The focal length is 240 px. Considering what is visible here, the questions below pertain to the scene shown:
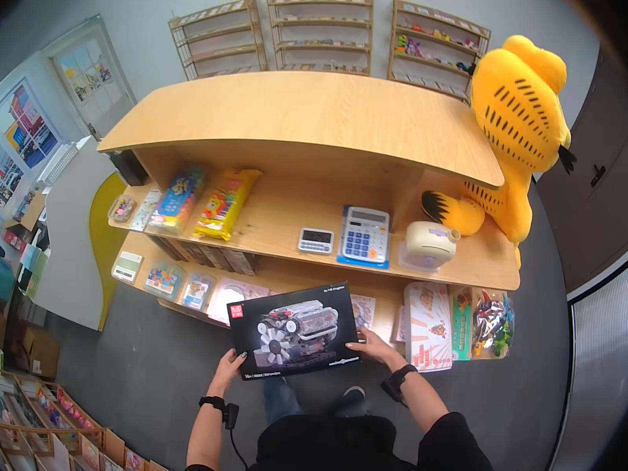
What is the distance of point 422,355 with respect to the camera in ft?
2.165

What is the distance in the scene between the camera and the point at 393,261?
2.054 feet

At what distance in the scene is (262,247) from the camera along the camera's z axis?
2.112 ft

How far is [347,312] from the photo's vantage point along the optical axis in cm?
57.7

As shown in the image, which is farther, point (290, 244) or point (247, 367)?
point (290, 244)

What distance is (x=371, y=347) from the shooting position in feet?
1.732

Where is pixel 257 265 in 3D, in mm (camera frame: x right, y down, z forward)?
(-219, 115, 915)

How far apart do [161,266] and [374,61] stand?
2.473m

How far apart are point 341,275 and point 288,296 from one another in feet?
1.109

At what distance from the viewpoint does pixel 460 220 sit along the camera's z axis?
610mm

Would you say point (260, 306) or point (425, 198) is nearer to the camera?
point (260, 306)

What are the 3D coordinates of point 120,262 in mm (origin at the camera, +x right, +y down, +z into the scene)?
(-978, 122, 926)

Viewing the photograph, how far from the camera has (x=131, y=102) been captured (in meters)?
2.026

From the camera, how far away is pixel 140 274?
2.937ft

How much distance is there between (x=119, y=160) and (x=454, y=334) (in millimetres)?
1469

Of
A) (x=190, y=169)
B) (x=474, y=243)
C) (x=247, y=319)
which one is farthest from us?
(x=190, y=169)

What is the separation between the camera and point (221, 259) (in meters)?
0.828

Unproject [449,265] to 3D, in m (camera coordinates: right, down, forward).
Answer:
(0.401, 0.083, 0.628)

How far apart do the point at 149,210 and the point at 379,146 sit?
77.7cm

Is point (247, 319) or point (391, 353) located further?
point (247, 319)

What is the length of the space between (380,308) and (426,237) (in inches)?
15.81

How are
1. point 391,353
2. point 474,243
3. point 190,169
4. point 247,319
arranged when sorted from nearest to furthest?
1. point 391,353
2. point 247,319
3. point 474,243
4. point 190,169

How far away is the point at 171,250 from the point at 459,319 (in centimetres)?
121.6
